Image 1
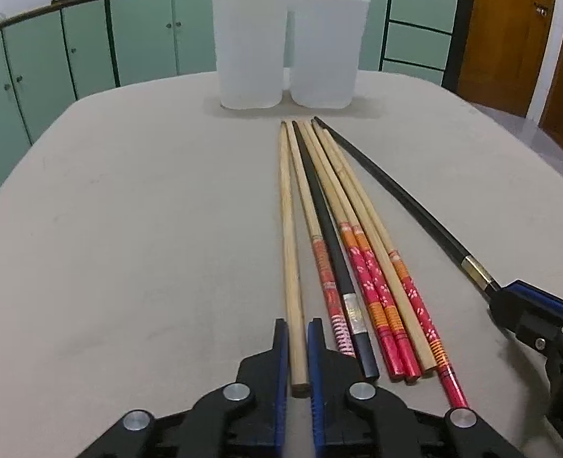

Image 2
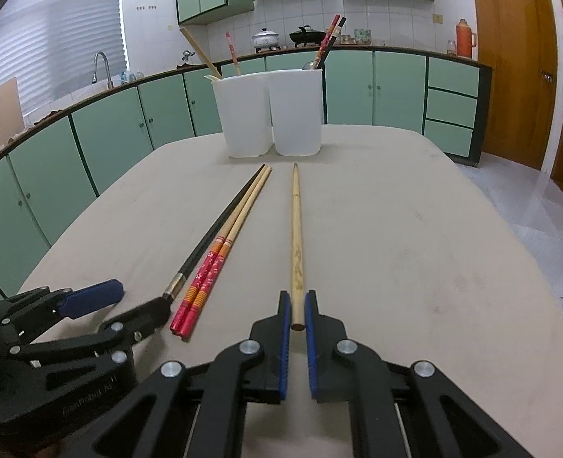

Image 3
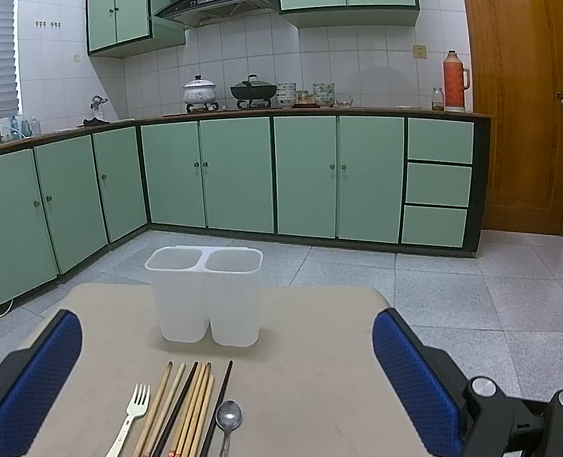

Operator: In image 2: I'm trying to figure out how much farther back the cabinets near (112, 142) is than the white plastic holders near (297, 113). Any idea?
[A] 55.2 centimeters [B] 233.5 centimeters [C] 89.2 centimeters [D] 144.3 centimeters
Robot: [C] 89.2 centimeters
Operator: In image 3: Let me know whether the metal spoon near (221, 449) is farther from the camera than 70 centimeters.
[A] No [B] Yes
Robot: [A] No
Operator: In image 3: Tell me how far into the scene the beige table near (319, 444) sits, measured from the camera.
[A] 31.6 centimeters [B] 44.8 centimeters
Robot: [A] 31.6 centimeters
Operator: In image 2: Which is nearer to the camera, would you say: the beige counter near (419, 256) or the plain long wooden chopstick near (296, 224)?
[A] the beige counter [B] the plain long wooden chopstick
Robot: [A] the beige counter
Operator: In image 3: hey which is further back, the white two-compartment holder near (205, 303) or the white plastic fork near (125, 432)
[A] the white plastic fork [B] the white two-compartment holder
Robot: [B] the white two-compartment holder
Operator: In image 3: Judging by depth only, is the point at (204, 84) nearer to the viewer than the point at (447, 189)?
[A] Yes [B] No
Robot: [B] No
